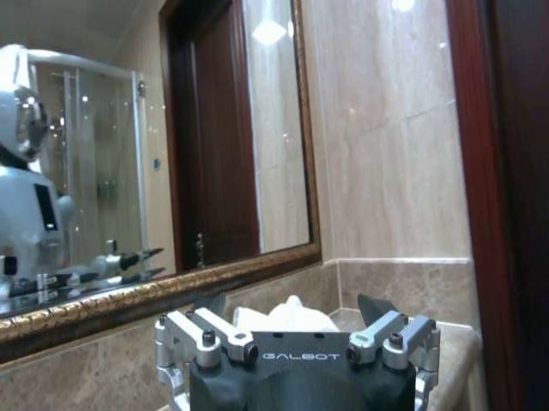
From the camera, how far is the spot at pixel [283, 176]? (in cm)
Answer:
about 108.8cm
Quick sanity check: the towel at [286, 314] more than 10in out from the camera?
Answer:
yes
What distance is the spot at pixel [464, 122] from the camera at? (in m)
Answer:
about 0.656m
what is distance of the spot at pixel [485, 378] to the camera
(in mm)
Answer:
about 647mm
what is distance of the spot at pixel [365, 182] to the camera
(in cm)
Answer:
about 86.1cm
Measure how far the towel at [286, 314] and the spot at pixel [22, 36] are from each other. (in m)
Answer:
about 2.788m
